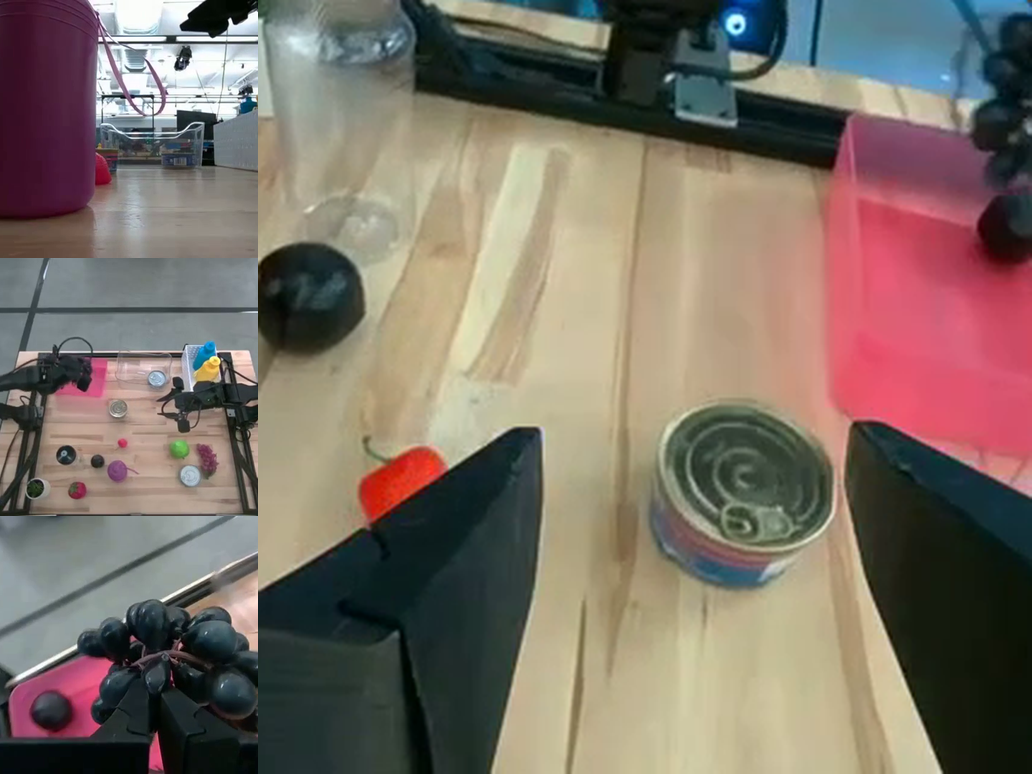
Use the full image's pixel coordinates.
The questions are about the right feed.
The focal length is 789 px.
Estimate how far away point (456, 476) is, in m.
0.087
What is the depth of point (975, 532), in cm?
7.4
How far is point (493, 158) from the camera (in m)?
0.578
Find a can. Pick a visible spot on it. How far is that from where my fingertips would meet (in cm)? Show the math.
Where the fingertips would meet: pixel (712, 468), depth ≈ 10.9 cm
Can: pixel (748, 487), depth ≈ 36.2 cm
Ahead = object depth - fingertip depth = 36.2 - 10.9 = 25.3 cm
Right of the fingertips ≈ 4.1 cm
Down from the fingertips ≈ 5.2 cm
Straight-line distance = √(ahead² + right² + down²) = √(25.3² + 4.1² + 5.2²) = 26.2 cm
